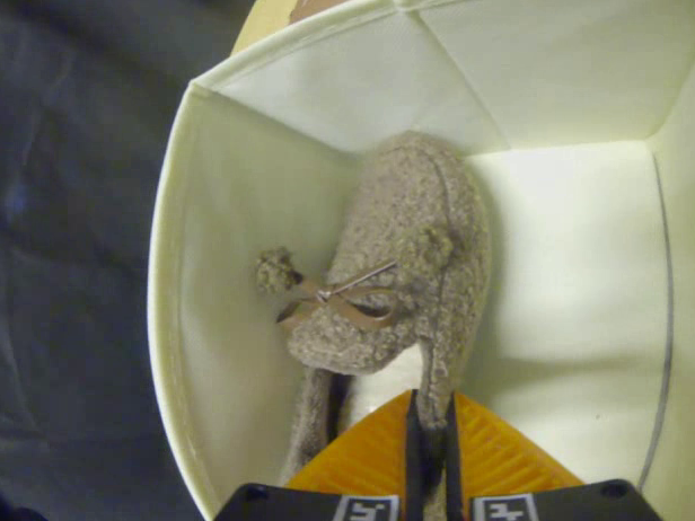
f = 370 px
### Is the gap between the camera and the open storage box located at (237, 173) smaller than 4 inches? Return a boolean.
False

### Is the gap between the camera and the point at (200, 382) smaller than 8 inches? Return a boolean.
True

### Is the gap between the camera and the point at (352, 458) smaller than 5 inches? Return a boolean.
True

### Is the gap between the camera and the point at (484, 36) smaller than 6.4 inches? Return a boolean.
True

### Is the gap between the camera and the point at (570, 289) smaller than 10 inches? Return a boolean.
True

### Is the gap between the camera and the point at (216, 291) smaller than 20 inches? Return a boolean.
True

